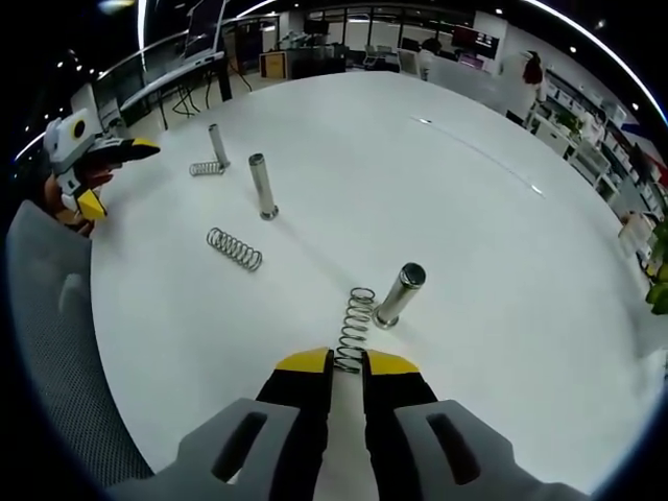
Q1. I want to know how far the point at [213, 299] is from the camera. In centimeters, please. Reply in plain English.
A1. The camera is separated from the point at [213, 299] by 13.8 centimeters.

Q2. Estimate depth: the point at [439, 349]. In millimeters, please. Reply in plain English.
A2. Seen from the camera, the point at [439, 349] lies at a depth of 126 millimeters.

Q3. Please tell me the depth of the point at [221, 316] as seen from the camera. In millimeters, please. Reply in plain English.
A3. From the viewpoint of this photo, the point at [221, 316] is 131 millimeters away.

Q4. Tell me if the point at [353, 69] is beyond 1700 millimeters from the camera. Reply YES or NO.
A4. YES.

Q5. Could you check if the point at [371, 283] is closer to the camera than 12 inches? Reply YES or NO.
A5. YES.

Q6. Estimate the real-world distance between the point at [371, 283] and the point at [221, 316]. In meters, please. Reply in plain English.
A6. Measured point to point, the point at [371, 283] and the point at [221, 316] are 0.107 meters apart.

